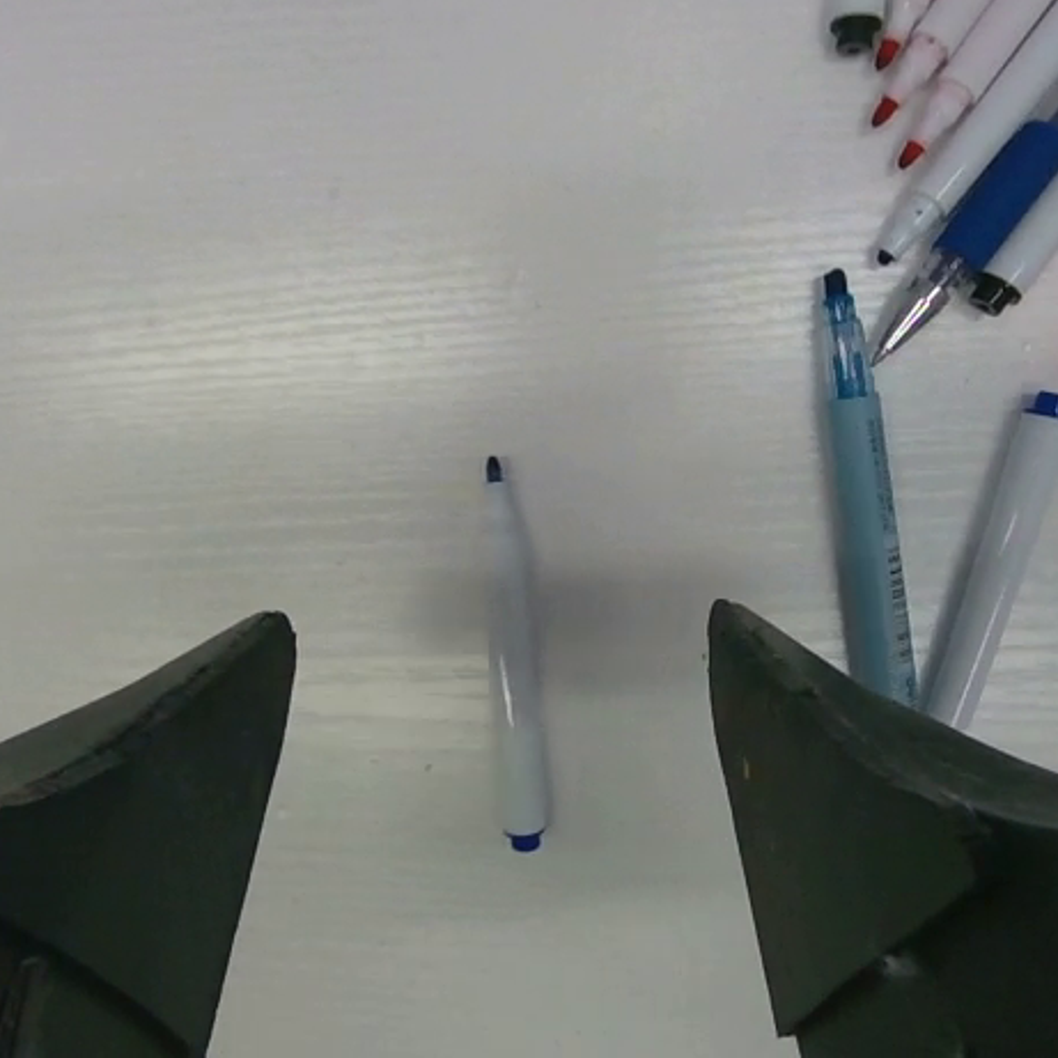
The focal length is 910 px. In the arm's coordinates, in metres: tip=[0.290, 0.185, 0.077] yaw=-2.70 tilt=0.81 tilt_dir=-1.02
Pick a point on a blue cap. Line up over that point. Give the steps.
Blue cap: at (1054, 405)
Spot straight below the gripper: (532, 584)
Error right in the image ≈ 0.107 m
Error up in the image ≈ 0.038 m
Image right, in the arm's axes = (cos(yaw), sin(yaw)) = (cos(-2.70), sin(-2.70)) = (-0.904, -0.427)
Image up, in the arm's axes = (-sin(yaw), cos(yaw)) = (0.427, -0.904)
Move = error right * image right + error up * image up = 0.107 * (-0.904, -0.427) + 0.038 * (0.427, -0.904) = (-0.081, -0.080) m
Target = tip + move = (0.290, 0.185) + (-0.081, -0.080) = (0.209, 0.105) m
Distance to move = sqrt((-0.081)^2 + (-0.080)^2) = 0.114 m
Already lined up (within 0.02 m)? 0.114 >= 0.02, so no
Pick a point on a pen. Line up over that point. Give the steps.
Pen: at (880, 639)
Spot straight below the gripper: (532, 584)
Error right in the image ≈ 0.074 m
Error up in the image ≈ -0.011 m
Image right, in the arm's axes = (cos(yaw), sin(yaw)) = (cos(-2.70), sin(-2.70)) = (-0.904, -0.427)
Image up, in the arm's axes = (-sin(yaw), cos(yaw)) = (0.427, -0.904)
Move = error right * image right + error up * image up = 0.074 * (-0.904, -0.427) + (-0.011) * (0.427, -0.904) = (-0.072, -0.022) m
Target = tip + move = (0.290, 0.185) + (-0.072, -0.022) = (0.218, 0.163) m
Distance to move = sqrt((-0.072)^2 + (-0.022)^2) = 0.075 m
Already lined up (within 0.02 m)? 0.075 >= 0.02, so no
